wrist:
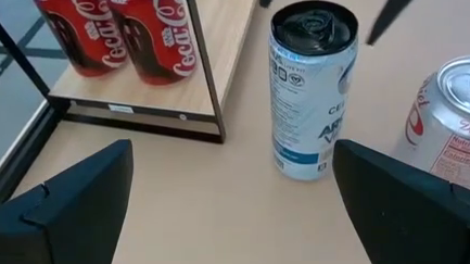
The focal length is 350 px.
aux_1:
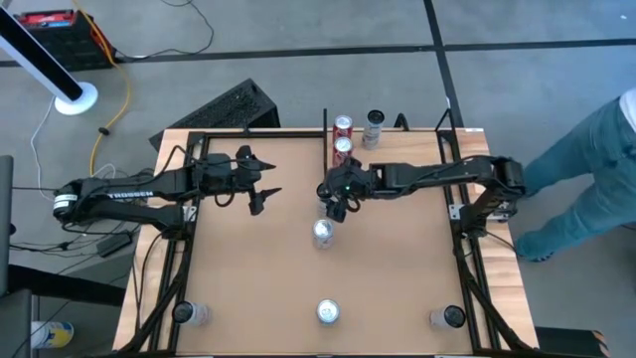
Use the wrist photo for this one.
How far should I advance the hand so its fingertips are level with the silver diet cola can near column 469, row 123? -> 3.8 inches.
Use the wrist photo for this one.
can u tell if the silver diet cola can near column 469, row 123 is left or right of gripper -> Right.
